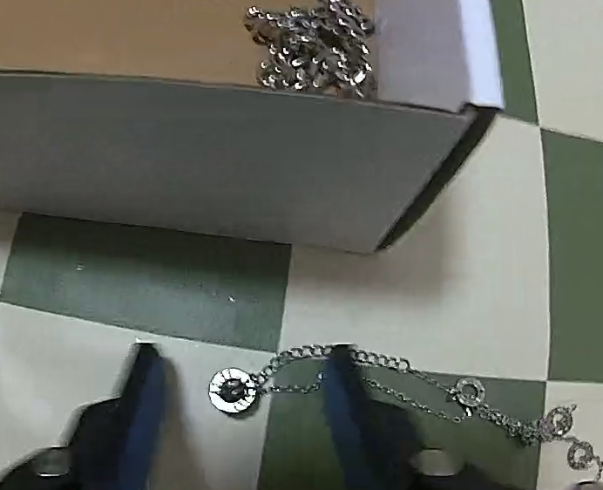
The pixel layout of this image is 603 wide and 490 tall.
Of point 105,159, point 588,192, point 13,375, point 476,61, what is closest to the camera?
point 476,61

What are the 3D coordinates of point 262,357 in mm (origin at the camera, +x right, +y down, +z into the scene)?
(-9, 28, 132)

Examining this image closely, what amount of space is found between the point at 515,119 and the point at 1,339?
0.17 meters

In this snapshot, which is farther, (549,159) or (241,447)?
(549,159)

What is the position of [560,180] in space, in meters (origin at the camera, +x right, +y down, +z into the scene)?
(0.083, -0.020, 0.157)

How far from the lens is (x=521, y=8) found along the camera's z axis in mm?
179

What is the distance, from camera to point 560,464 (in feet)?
0.43

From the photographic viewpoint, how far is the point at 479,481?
0.228 feet

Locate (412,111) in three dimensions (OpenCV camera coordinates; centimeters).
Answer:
(1.7, -2.0, 7.7)

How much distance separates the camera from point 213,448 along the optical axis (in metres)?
0.12

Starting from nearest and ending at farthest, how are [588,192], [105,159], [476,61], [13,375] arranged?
[476,61] → [105,159] → [13,375] → [588,192]

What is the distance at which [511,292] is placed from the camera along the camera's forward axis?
144mm

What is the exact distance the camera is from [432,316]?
140mm

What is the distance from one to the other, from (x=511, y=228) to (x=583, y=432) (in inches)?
2.53

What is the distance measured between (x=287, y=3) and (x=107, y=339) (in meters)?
0.12

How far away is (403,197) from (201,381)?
0.216 feet

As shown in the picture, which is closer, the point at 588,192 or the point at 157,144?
the point at 157,144

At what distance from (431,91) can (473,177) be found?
0.06m

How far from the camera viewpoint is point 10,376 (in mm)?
122

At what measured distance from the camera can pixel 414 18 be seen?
0.376ft

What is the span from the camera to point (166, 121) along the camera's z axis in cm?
8.4

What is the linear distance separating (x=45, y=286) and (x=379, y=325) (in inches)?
3.48

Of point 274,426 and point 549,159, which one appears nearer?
point 274,426
